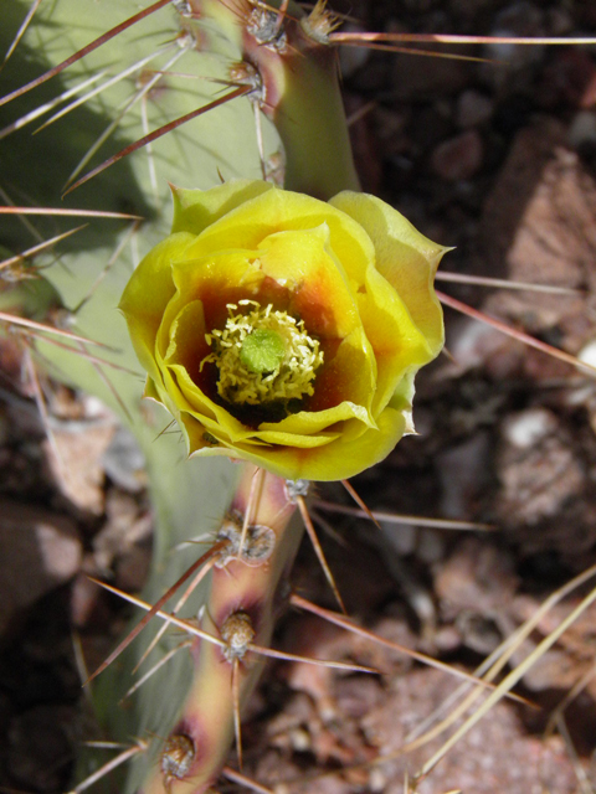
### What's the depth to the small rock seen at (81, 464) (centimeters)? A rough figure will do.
37 cm

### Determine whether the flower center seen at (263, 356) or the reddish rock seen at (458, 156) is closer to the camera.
The flower center

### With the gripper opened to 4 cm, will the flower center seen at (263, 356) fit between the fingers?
Yes

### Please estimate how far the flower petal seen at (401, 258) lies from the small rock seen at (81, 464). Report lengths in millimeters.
198 mm

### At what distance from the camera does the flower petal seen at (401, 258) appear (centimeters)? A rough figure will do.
20 cm

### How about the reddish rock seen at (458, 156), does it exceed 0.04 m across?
No

